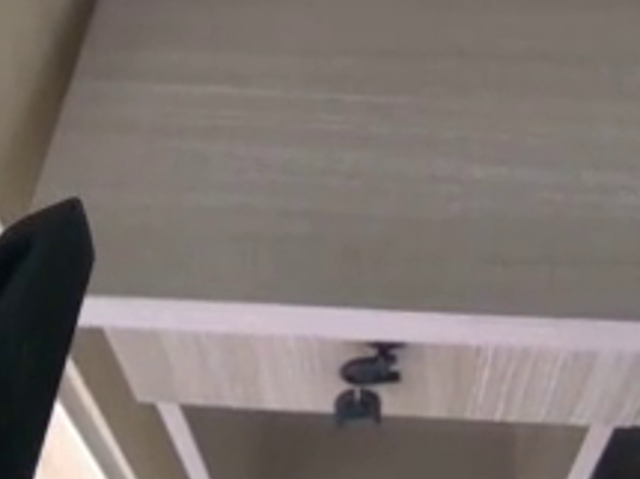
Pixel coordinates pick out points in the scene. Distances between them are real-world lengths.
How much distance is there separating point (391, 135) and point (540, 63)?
96 millimetres

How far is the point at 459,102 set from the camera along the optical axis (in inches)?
20.11

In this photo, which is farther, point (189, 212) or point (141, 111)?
point (141, 111)

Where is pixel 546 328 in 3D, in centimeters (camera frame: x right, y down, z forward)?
(10.2, 4.1, 43.8)

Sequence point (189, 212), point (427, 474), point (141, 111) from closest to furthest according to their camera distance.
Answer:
point (189, 212)
point (141, 111)
point (427, 474)

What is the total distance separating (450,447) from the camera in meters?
1.036

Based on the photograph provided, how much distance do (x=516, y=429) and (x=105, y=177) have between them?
669mm

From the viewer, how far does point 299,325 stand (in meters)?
0.451

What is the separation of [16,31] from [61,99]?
6.4cm

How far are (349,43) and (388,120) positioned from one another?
0.059 metres

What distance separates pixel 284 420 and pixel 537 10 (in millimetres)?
624

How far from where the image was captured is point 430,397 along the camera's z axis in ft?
1.717

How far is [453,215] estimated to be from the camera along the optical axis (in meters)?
0.468

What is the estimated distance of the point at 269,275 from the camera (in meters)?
0.451

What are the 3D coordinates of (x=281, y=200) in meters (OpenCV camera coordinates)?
(-0.018, -0.018, 0.477)

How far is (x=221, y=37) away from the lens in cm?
54.3

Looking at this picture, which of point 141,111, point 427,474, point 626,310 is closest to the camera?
point 626,310

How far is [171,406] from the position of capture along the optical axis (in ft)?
2.027

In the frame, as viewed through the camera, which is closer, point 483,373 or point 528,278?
point 528,278

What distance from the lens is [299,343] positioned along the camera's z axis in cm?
47.8

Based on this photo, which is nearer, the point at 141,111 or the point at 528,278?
the point at 528,278

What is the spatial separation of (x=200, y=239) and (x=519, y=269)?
0.149m

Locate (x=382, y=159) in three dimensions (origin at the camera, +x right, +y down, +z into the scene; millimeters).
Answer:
(32, -39, 490)
